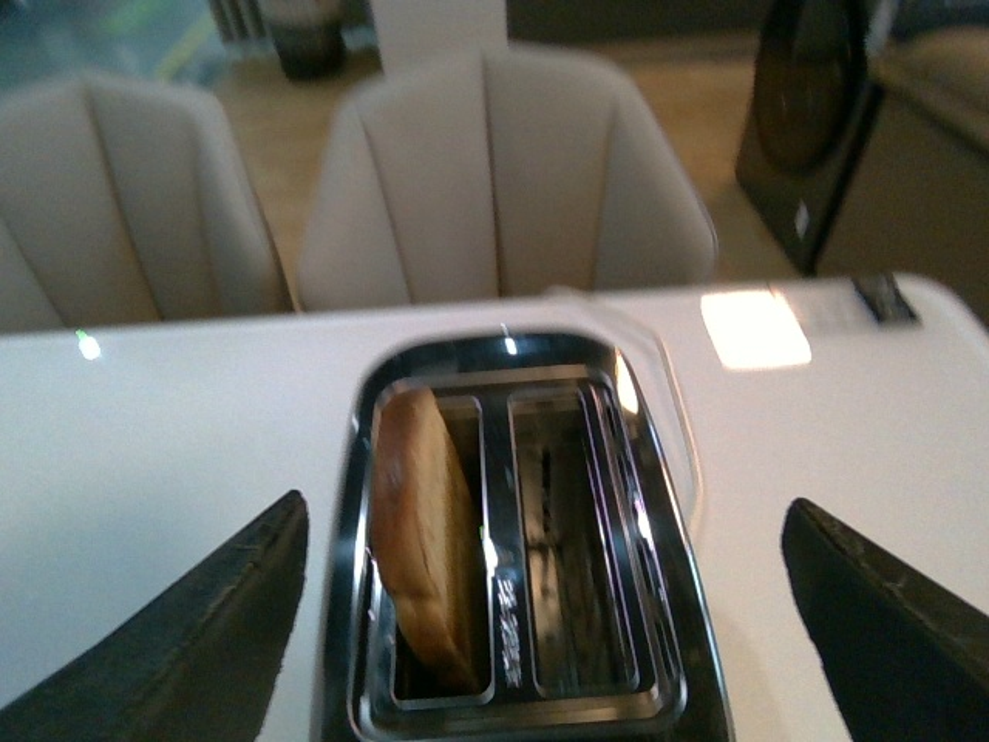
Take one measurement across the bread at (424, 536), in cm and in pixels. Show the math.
True size: about 12.1 cm
Endpoints: (412, 390), (437, 681)
Size in pixels = sqrt((437 - 412)^2 + (681 - 390)^2) = 292 px
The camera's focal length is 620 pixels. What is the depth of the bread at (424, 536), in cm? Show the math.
Distance = focal length * true size / size in pixels = 620 * 12.1 / 292 = 25.7 cm
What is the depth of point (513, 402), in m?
0.316
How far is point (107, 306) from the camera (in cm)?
85.7
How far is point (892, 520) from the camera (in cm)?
46.9
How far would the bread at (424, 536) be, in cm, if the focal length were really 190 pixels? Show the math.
Distance = focal length * true size / size in pixels = 190 * 12.1 / 292 = 7.9 cm
